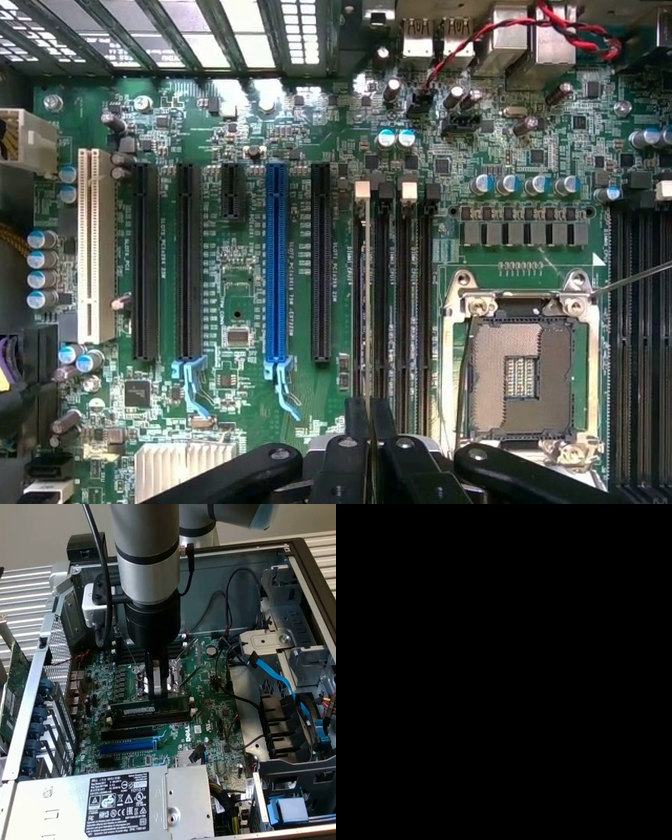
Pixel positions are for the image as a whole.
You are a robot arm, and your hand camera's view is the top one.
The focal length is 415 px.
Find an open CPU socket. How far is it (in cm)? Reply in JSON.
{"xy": [523, 378], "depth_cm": 19.7}
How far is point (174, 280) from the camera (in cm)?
19.5
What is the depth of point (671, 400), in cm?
19.7
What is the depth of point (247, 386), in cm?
19.6
